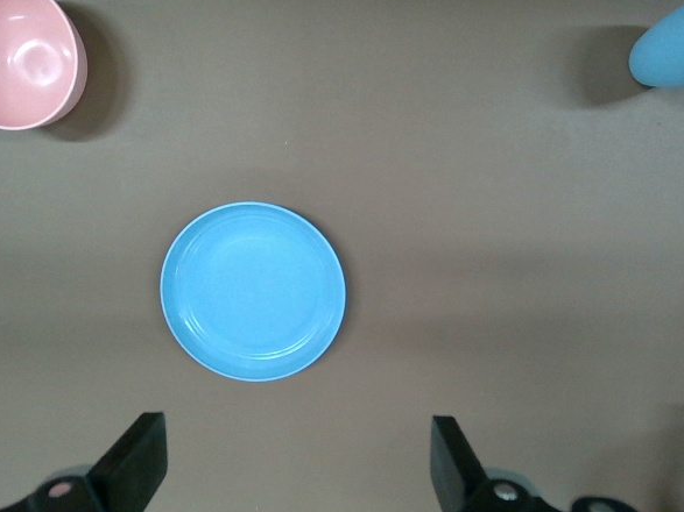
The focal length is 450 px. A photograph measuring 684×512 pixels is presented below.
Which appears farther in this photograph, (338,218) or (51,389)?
(51,389)

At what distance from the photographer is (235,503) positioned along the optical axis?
0.55 metres

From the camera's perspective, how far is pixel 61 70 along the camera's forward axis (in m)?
0.45

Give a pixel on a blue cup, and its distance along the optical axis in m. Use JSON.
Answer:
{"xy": [669, 47], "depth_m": 0.400}

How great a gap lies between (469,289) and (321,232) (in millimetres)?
176

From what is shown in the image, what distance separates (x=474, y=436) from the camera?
1.767 feet

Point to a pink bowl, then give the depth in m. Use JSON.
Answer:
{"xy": [14, 51], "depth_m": 0.446}

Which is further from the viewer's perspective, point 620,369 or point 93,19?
point 620,369

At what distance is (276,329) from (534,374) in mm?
303

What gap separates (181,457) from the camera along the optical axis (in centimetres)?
54.2

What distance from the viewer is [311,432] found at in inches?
21.11

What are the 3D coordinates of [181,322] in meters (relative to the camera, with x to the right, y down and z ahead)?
(-0.181, 0.075, 0.501)

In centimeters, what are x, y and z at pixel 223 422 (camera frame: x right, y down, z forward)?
(-14.3, 20.1, 53.4)

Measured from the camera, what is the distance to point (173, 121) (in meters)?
0.47

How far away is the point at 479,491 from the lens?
0.347 ft

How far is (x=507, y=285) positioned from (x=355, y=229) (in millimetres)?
180

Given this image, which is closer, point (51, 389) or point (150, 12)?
point (150, 12)

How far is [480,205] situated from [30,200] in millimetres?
490

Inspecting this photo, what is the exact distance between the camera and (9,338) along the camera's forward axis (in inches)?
20.14

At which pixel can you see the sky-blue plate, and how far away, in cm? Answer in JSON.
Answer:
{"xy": [253, 292], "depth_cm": 50.2}
